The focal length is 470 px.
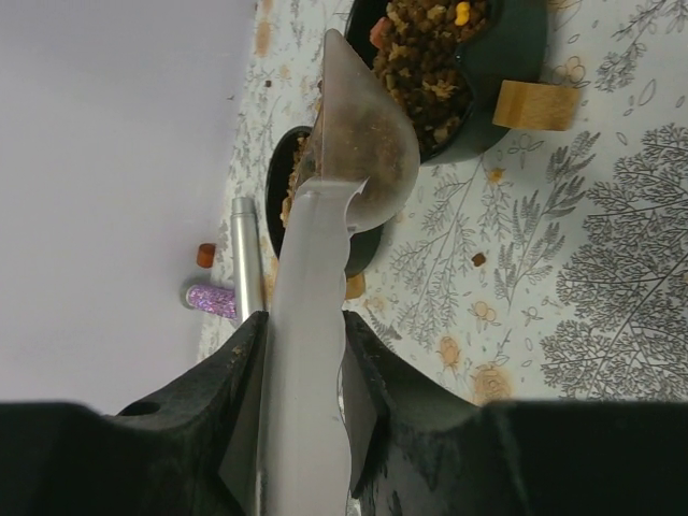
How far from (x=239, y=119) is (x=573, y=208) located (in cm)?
45.9

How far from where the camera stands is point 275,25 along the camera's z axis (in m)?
0.495

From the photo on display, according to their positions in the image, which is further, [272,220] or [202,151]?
[202,151]

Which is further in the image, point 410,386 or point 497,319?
point 497,319

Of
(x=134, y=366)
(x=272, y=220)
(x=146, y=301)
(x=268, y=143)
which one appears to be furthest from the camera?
(x=134, y=366)

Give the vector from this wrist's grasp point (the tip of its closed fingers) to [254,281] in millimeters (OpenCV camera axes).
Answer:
(-100, 9, 423)

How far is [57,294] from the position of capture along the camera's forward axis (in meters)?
0.653

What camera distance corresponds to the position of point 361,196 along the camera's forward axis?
16.5 cm

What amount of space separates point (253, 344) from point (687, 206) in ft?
0.662

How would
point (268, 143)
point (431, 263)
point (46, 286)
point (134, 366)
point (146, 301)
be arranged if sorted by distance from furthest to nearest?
point (134, 366) > point (146, 301) > point (46, 286) > point (268, 143) > point (431, 263)

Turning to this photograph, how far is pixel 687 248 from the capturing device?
21.3 centimetres

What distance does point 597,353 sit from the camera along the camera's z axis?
249 millimetres

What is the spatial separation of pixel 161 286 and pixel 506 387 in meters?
0.604

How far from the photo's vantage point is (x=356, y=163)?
167 millimetres

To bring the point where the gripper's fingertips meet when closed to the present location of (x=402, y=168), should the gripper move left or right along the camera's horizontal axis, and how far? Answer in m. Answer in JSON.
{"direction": "right", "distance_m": 0.033}

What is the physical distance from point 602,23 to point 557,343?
0.537ft

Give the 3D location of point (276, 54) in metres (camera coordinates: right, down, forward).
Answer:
(-0.073, -0.219, 0.498)

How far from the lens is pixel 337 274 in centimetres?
14.0

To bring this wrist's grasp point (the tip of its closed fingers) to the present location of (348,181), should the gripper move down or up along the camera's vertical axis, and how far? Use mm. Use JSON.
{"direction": "up", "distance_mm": 47}

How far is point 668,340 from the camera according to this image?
0.222 meters

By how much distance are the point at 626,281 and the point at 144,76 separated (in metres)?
0.529

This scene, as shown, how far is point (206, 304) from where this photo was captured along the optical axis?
67.5cm

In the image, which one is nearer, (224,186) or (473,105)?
(473,105)

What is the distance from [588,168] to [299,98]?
0.303 m

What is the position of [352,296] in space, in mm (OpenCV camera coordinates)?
(6, 33, 403)

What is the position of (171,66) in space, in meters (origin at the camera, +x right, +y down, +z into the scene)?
(-0.207, -0.230, 0.542)

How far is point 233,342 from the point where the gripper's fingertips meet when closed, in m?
0.040
